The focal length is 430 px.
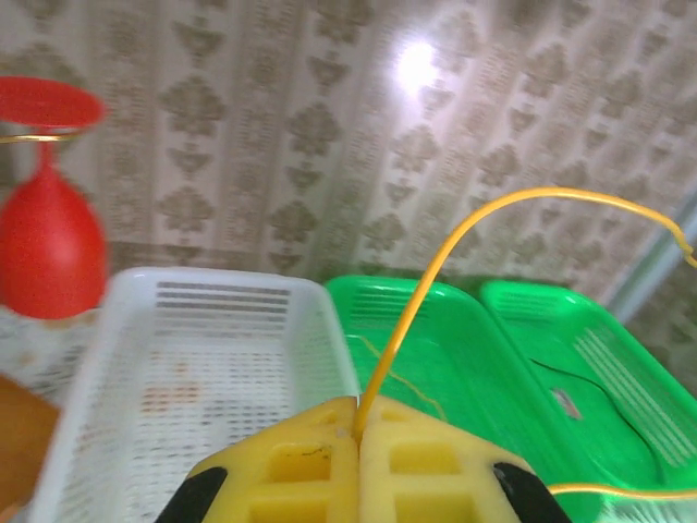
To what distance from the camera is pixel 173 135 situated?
0.488 metres

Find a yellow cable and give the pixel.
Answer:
(433, 270)

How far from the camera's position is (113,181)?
0.502 meters

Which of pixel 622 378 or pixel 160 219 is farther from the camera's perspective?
pixel 622 378

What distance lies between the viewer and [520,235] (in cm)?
72.0

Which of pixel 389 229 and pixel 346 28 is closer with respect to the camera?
pixel 346 28

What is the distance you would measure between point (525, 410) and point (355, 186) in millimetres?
369

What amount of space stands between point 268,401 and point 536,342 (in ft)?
1.697

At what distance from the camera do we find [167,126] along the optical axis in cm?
48.0

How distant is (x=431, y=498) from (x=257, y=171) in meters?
0.519

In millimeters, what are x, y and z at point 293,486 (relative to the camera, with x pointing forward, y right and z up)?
(60, -8, -32)

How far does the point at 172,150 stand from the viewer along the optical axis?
1.633 feet

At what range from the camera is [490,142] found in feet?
1.955

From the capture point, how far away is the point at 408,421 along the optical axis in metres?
0.078

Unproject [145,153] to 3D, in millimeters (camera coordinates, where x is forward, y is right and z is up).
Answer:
(492, -241, 127)

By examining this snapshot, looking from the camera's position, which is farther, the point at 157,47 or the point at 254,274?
the point at 254,274

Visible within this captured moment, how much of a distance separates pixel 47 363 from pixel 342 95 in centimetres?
46.9

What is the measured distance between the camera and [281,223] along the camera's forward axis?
1.944 ft
